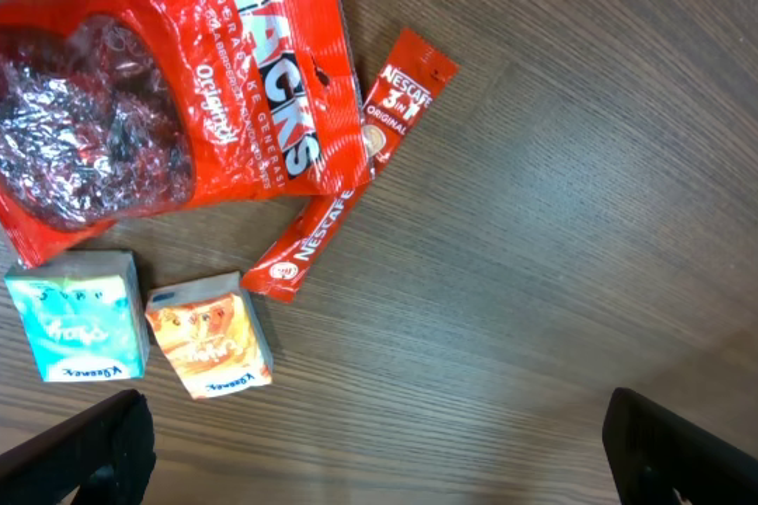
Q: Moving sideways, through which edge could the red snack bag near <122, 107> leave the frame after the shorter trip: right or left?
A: left
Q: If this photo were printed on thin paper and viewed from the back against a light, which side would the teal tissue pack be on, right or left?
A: right
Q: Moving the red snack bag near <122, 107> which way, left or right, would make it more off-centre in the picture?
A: left
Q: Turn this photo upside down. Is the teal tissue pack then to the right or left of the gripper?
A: right
